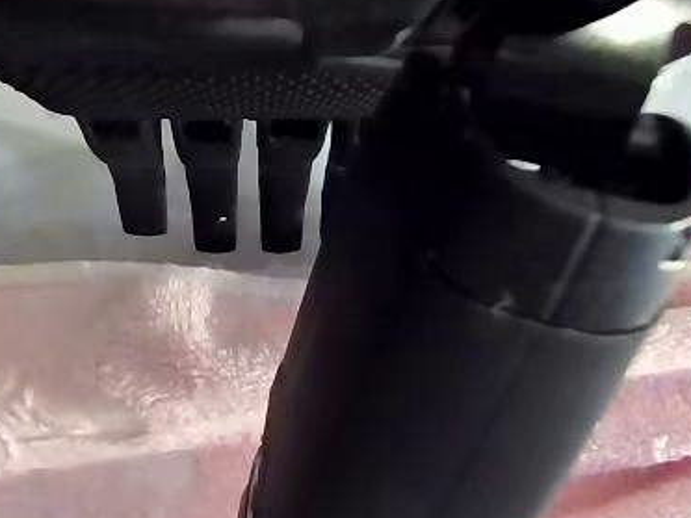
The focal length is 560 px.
[INFO] pixel column 194, row 390 camera depth (mm): 149
[INFO] depth order pixel column 136, row 153 vs pixel column 104, row 268 - farther: pixel column 104, row 268
[INFO] distance between pixel column 441, row 463 and pixel column 194, row 390 (mm): 105
[INFO] more distant of pixel column 673, row 453 / pixel column 441, row 463: pixel column 673, row 453
[INFO] pixel column 682, row 485 z-depth (mm): 166
[INFO] measured depth of pixel column 626, row 439 (mm): 168
[INFO] Distance (pixel column 682, row 485, pixel column 673, row 453) (mm): 10
